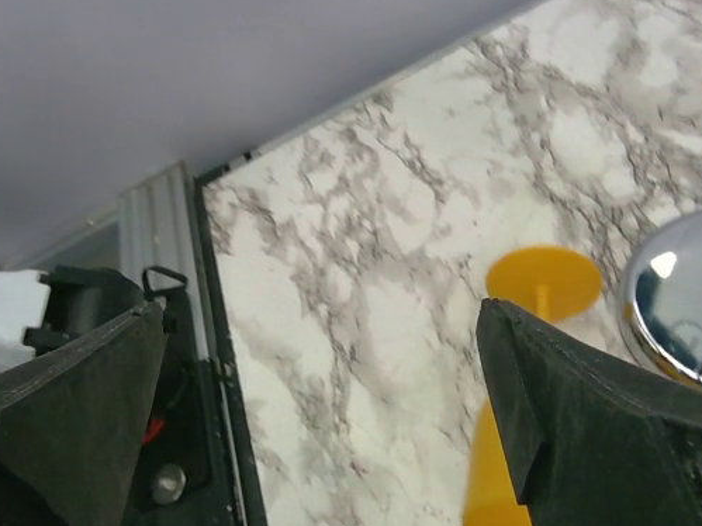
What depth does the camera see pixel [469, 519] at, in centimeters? 27.7 centimeters
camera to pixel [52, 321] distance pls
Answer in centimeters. 37.2 centimeters
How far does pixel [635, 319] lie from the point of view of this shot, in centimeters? 36.0 centimeters
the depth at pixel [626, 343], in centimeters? 37.0 centimeters
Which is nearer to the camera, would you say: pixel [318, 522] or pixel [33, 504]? Pixel [33, 504]
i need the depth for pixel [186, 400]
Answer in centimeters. 47.4 centimeters
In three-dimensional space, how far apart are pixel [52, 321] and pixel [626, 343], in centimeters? 38.8 centimeters
